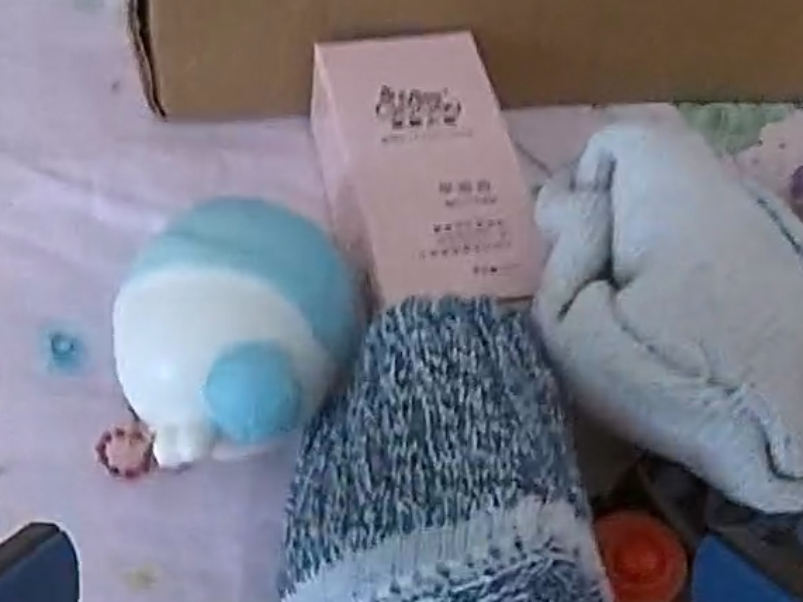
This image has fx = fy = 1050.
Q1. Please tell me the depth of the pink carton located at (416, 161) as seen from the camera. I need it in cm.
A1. approx. 21.9 cm

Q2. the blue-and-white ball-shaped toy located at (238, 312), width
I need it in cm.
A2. approx. 4.7 cm

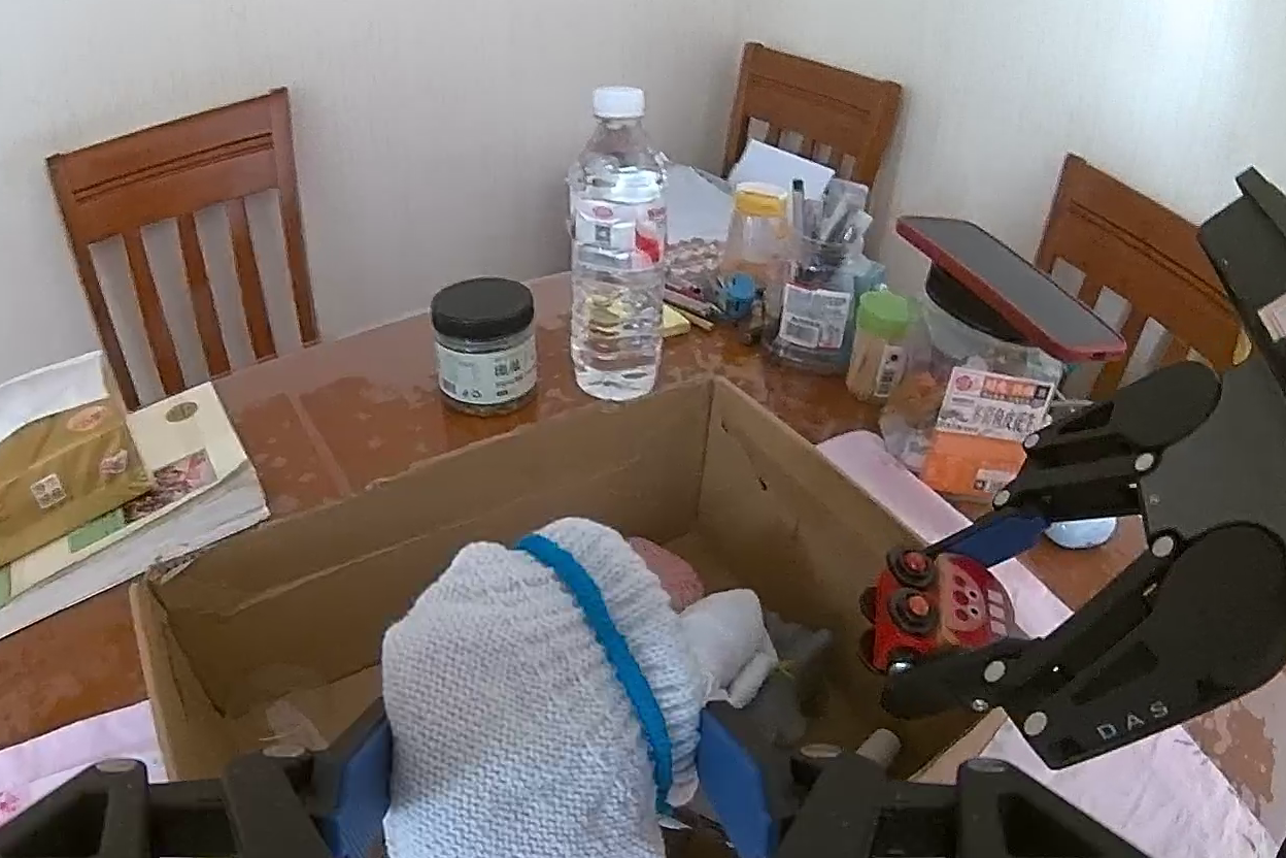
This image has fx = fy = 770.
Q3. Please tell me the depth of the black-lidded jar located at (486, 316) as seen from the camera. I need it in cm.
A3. approx. 49.0 cm

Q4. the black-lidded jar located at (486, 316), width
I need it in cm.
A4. approx. 6.7 cm

